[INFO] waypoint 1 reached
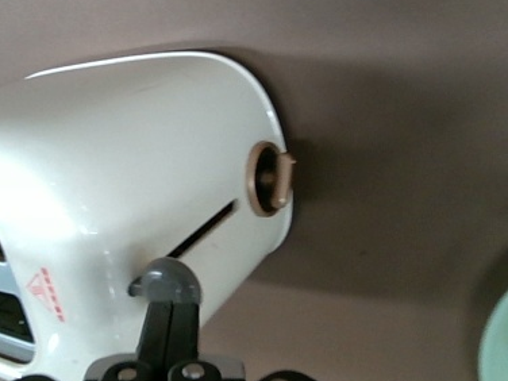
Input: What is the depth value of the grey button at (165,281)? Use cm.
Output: 18.0 centimeters
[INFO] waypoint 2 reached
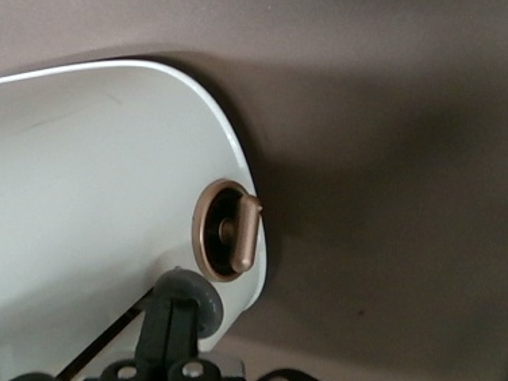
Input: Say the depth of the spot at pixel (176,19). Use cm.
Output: 22.5 centimeters
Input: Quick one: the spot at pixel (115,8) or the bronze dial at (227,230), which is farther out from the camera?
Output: the spot at pixel (115,8)
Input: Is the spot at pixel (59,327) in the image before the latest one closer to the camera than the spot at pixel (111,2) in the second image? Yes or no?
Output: yes
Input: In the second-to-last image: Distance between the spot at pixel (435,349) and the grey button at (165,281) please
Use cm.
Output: 20.8 centimeters
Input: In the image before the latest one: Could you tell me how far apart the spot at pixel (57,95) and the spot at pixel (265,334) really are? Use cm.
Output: 22.9 centimeters
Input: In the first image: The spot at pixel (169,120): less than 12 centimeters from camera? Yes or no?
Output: no
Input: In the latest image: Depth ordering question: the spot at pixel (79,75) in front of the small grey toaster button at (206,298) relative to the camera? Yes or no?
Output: no
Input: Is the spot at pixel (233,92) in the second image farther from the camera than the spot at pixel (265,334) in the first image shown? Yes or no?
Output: no
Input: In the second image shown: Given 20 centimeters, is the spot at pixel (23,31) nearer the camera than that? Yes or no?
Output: no
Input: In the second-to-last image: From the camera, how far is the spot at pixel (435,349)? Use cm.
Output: 32.5 centimeters
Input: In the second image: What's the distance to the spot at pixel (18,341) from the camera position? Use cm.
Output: 13.2 centimeters
